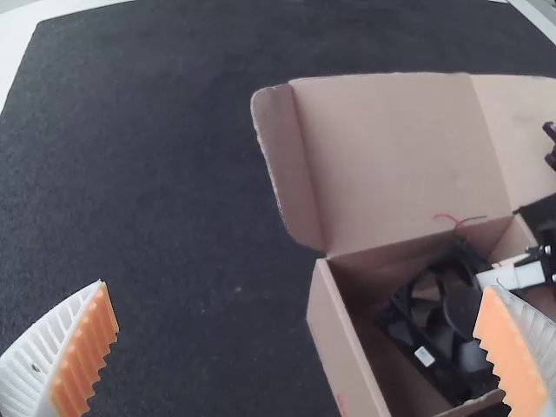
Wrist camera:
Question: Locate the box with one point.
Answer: <334, 340>

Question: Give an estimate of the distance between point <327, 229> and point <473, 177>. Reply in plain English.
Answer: Roughly 12.8 centimeters.

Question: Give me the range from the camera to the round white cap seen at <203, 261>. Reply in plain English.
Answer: This photo doesn't show any round white cap.

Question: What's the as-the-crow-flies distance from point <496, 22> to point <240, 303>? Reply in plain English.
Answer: Approximately 75.3 centimeters.

